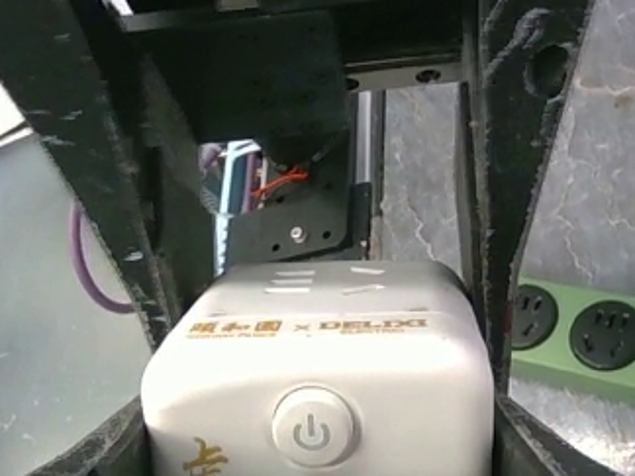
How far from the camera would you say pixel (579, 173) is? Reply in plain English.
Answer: The image puts pixel (579, 173) at a depth of 45.5 cm.
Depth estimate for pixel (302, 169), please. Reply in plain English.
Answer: From the lens, pixel (302, 169) is about 55.3 cm away.
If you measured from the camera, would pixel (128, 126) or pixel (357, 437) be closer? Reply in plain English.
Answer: Between pixel (357, 437) and pixel (128, 126), the nearer to the camera turns out to be pixel (357, 437).
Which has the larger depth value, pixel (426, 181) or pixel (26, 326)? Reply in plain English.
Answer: Of pixel (426, 181) and pixel (26, 326), the one farther from the camera is pixel (26, 326).
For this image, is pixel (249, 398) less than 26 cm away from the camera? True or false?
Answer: true
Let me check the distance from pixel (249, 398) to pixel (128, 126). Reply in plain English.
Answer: The distance separating pixel (249, 398) and pixel (128, 126) is roughly 5.4 cm.
